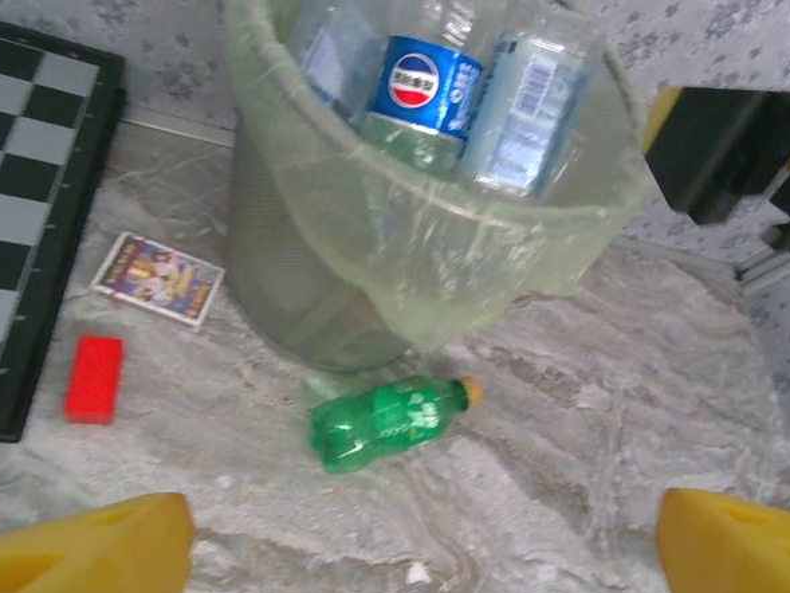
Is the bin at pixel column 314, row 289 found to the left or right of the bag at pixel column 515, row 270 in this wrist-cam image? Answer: Left.
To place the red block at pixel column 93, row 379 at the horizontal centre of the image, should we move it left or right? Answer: Right.
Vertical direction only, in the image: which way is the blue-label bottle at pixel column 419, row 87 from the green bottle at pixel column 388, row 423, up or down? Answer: Up.
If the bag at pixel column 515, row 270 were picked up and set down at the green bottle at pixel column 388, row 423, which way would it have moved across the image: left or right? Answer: Left.
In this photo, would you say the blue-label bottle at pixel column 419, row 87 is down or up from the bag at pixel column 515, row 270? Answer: Up.
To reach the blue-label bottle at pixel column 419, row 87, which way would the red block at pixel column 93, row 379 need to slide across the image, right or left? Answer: Right.
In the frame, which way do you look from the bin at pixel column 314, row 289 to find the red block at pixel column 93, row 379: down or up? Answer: Down.
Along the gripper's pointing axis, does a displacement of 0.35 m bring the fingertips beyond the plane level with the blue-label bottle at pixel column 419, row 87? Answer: Yep.
